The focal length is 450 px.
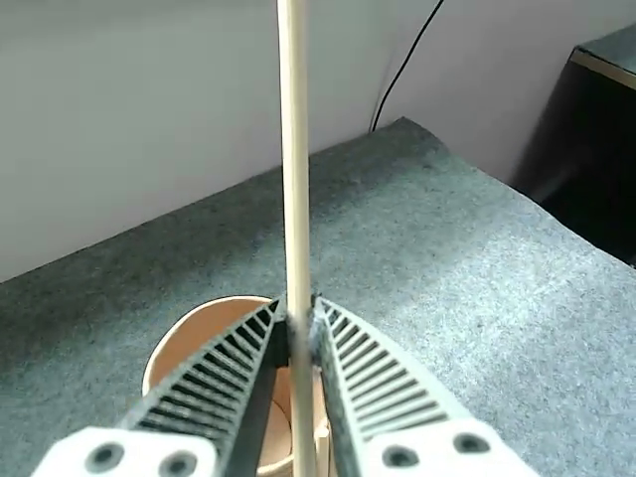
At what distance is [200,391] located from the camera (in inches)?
3.67

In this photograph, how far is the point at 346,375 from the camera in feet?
0.321

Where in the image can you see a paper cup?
[190,333]

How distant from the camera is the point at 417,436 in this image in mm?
77

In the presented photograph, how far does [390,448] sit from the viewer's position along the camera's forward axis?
0.076 metres

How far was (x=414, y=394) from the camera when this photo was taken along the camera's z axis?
0.091 metres

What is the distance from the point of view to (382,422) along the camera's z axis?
0.085 m

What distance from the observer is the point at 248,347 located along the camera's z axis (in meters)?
0.110

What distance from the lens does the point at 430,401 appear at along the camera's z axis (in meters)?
0.088
